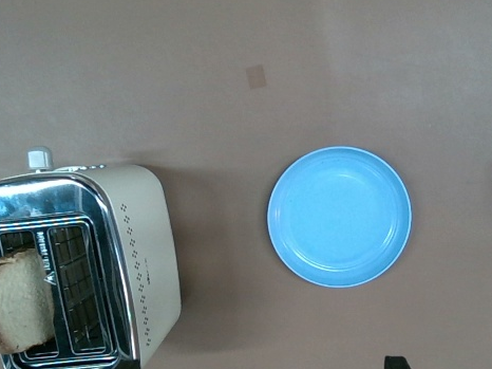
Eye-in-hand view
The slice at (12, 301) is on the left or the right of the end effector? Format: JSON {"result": "left"}
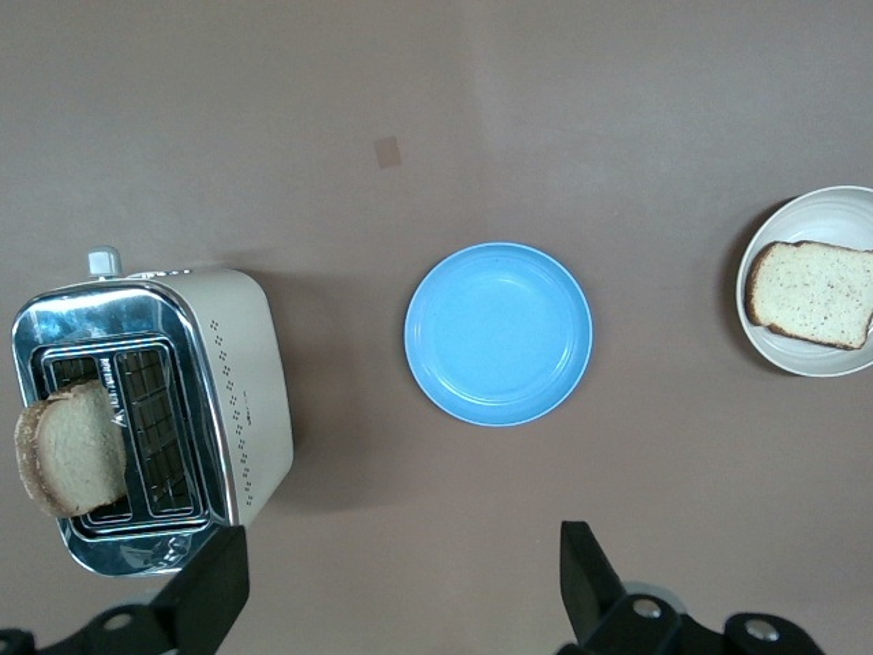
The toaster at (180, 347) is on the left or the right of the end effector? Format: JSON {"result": "left"}
